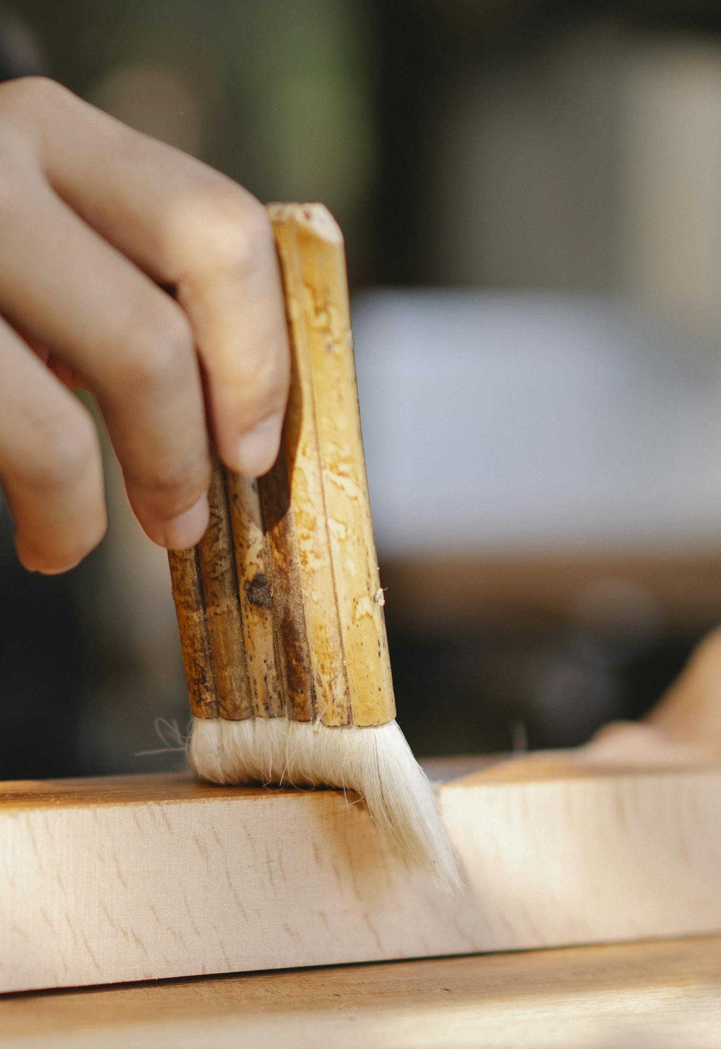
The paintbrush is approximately 41 millimetres in width.
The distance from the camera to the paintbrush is 284 millimetres.
